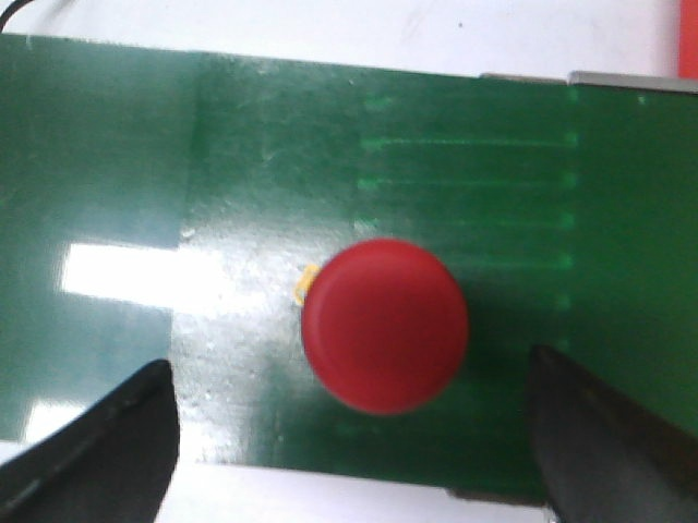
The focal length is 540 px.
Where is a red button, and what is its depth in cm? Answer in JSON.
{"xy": [384, 325], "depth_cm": 13.5}
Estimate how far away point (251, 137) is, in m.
0.20
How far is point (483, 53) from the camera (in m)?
0.28
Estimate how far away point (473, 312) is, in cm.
19.5
